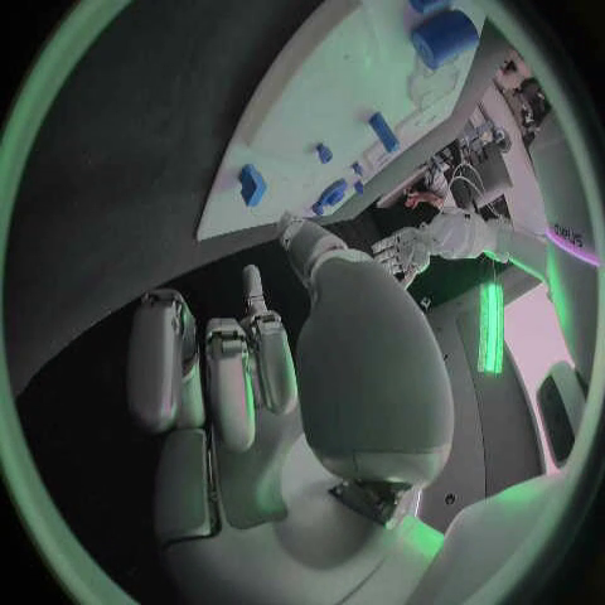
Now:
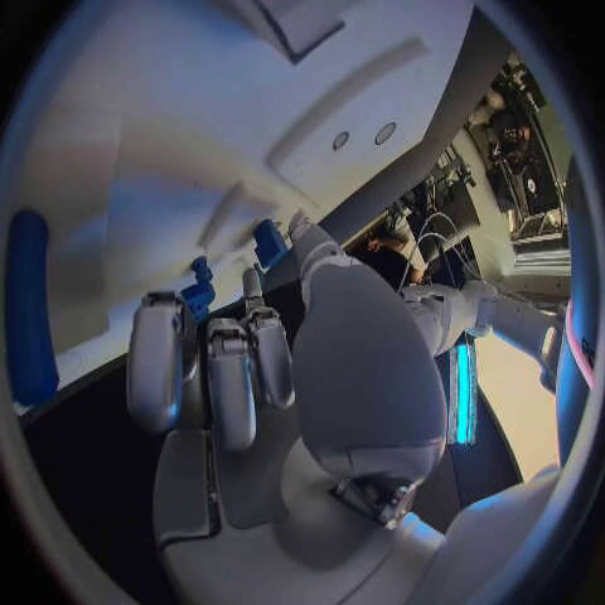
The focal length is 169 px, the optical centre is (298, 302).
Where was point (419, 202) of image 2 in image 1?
[454, 159]
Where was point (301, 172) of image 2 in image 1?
[403, 133]
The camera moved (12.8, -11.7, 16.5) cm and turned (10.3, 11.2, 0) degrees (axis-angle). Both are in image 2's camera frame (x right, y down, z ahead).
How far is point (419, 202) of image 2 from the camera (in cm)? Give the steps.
Match in image 1: (454, 159)
Lens distortion: too large to triangulate
Depth by eye ~ 60.4 cm
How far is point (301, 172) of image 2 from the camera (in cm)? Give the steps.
Match in image 1: (403, 133)
Lens distortion: too large to triangulate
Depth by eye ~ 9.9 cm
